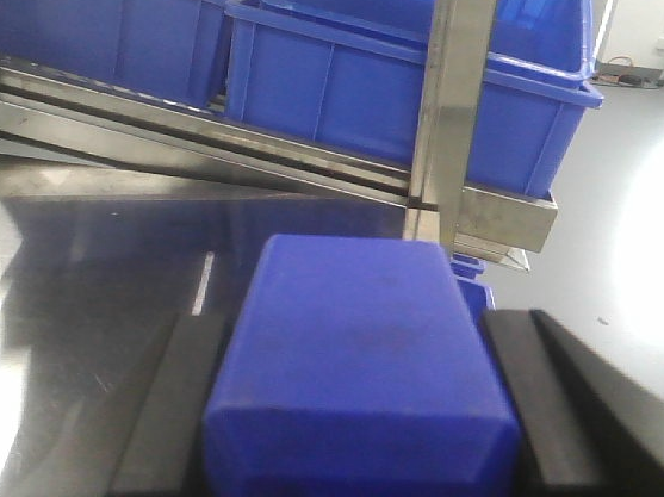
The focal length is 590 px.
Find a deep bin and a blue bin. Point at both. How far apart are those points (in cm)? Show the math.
Deep bin: pixel (326, 85), depth: about 75.9 cm
Blue bin: pixel (358, 389), depth: about 8.0 cm
Gap across the image: about 16.7 cm
Depth gap = 75.9 - 8.0 = 67.9 cm
Distance = sqrt(gap across the image^2 + depth gap^2) = sqrt(16.7^2 + 67.9^2) = 69.9 cm
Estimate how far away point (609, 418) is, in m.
0.076
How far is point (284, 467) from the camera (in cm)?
7.7
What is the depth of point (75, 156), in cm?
76.5
